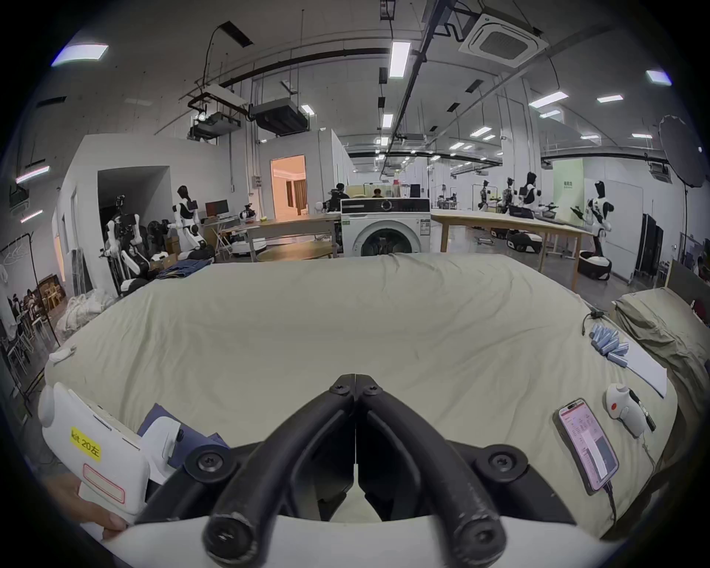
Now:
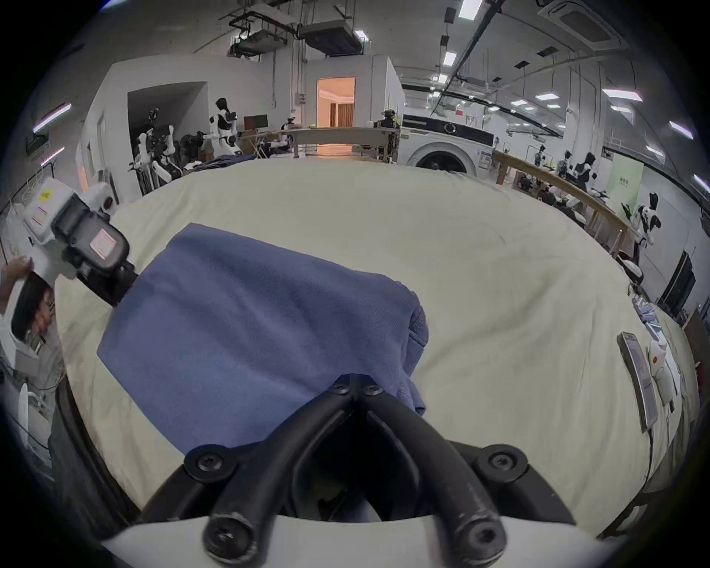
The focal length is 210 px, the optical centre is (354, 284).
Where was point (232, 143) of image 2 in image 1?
[195, 232]
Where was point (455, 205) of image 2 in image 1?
[377, 319]
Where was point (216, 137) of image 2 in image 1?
[179, 226]
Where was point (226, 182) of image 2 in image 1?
[182, 307]
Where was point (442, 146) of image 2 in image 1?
[382, 224]
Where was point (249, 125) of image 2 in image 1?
[210, 211]
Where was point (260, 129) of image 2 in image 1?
[221, 215]
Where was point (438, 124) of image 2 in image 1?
[375, 203]
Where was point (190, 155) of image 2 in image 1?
[157, 243]
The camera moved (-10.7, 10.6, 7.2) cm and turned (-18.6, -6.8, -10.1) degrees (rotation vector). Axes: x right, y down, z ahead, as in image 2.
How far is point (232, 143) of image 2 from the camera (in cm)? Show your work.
In image 1: (195, 232)
Lens distortion: too large to triangulate
Estimated depth ≈ 271.2 cm
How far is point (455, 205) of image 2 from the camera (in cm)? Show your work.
In image 1: (377, 319)
Lens distortion: too large to triangulate
Estimated depth ≈ 39.2 cm
